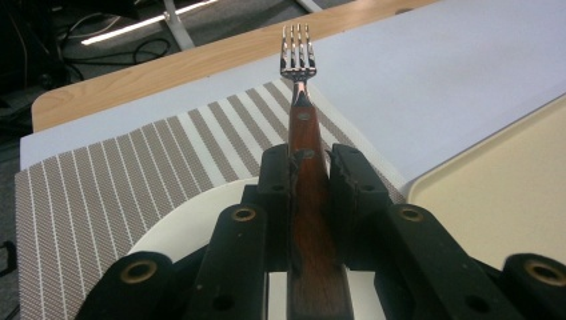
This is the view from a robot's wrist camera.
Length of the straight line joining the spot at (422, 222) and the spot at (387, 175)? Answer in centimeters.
Around 20.0 cm, point to point.

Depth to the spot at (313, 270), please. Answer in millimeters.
I'd say 78 mm.

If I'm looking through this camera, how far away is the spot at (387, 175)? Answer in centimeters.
I'd estimate 25.9 cm.

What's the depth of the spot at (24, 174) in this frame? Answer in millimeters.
Roughly 255 mm.

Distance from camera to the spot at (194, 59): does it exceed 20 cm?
yes

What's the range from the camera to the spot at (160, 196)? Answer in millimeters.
I'd estimate 244 mm.

